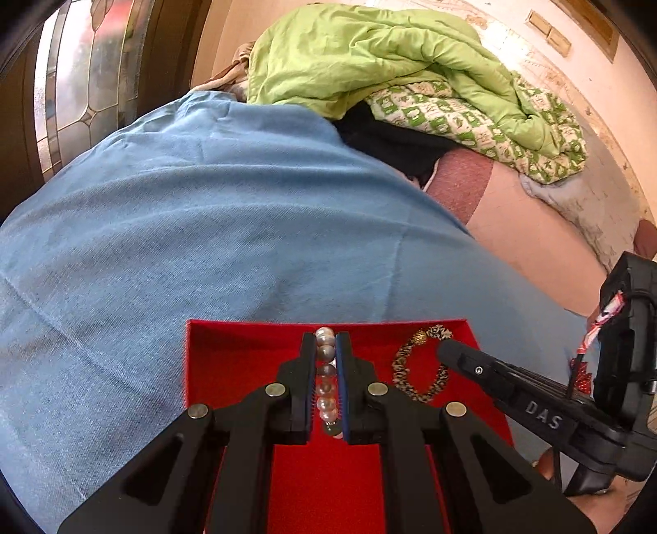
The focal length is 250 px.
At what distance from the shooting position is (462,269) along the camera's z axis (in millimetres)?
348

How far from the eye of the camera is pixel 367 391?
77mm

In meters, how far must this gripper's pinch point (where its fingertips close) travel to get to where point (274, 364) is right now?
0.05

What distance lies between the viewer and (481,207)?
0.45 metres

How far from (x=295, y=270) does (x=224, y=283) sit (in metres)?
0.06

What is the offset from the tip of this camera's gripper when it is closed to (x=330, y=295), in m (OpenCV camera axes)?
(0.004, -0.017, 0.090)

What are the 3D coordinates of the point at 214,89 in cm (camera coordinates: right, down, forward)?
(-25.0, -41.4, 41.0)

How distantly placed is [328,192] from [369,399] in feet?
0.92

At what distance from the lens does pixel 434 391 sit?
18.4 centimetres

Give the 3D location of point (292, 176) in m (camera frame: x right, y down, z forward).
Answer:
(-0.043, -0.121, 0.294)

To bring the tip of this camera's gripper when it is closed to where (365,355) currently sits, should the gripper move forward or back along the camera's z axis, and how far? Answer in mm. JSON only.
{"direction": "forward", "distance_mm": 56}

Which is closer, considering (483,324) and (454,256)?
(483,324)

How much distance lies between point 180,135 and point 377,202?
0.31 m

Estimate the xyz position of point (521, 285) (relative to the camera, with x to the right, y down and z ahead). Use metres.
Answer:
(0.418, 0.022, 0.424)

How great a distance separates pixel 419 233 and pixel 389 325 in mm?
223

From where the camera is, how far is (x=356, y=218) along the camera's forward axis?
0.30 m

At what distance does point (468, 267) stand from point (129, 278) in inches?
17.07

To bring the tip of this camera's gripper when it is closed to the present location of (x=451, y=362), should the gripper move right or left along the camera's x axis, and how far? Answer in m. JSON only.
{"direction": "right", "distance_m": 0.083}

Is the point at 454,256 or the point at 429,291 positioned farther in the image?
the point at 454,256

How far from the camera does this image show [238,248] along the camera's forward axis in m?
0.20

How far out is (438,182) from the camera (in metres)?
0.49

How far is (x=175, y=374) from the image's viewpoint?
128 mm

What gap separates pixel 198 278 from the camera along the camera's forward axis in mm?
175

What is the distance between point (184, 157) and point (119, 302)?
0.20 m

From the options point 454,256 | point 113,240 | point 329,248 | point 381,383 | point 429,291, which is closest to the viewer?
point 381,383

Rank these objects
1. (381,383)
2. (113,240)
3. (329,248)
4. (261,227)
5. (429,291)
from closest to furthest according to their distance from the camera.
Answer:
(381,383) < (113,240) < (261,227) < (329,248) < (429,291)

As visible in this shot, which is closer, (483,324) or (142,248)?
(142,248)
